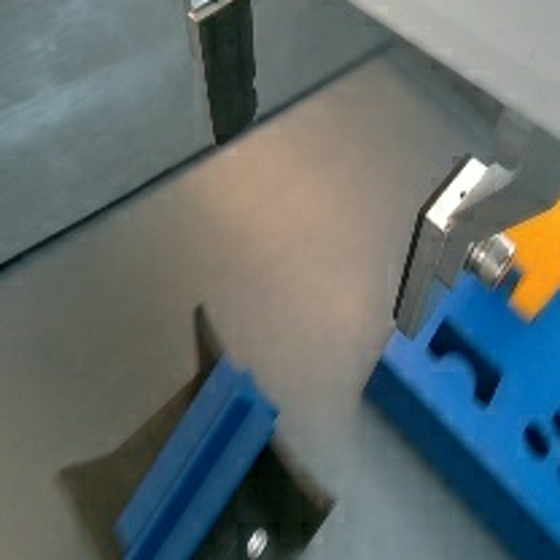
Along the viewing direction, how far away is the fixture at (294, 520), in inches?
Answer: 10.7 inches
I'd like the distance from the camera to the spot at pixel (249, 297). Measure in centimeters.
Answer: 35.8 centimeters
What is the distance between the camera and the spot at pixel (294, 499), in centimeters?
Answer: 25.4 centimeters
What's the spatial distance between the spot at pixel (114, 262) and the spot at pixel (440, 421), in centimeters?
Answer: 27.2 centimeters
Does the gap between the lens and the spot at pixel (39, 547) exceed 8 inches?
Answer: Yes
